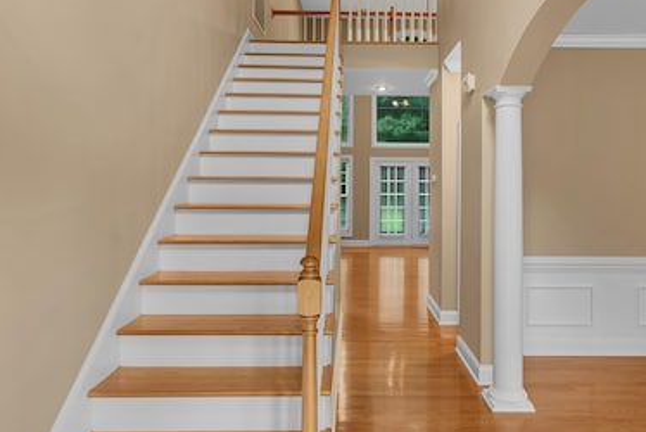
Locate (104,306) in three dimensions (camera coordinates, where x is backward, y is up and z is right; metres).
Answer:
(-2.64, -0.41, -0.99)

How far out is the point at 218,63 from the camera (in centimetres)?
472

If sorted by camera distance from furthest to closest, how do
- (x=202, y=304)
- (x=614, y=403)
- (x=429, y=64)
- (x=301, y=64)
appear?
(x=429, y=64), (x=301, y=64), (x=614, y=403), (x=202, y=304)

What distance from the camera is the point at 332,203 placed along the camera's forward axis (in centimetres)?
378

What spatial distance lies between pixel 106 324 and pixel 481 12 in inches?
126

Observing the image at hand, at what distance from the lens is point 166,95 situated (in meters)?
3.43

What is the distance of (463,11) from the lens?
457 cm

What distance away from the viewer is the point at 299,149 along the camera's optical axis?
4227 mm

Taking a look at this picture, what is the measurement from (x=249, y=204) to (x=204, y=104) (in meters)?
1.18

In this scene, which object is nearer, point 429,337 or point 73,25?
point 73,25

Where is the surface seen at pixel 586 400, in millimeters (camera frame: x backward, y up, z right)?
(-3722, -1239, 1789)

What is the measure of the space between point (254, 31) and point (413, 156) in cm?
721

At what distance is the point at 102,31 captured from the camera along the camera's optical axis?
8.36 feet

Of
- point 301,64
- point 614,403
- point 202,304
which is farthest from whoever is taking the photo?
point 301,64

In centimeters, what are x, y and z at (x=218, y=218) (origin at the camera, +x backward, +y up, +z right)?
(-351, -1, -64)

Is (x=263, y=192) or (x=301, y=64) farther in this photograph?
(x=301, y=64)

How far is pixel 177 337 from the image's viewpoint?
2671mm

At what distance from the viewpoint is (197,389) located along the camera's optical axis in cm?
240

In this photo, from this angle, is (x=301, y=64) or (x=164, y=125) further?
(x=301, y=64)

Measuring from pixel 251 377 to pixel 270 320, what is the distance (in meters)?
0.35

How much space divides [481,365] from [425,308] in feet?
7.93

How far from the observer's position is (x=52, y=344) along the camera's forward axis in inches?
86.4

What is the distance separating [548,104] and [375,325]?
2704mm
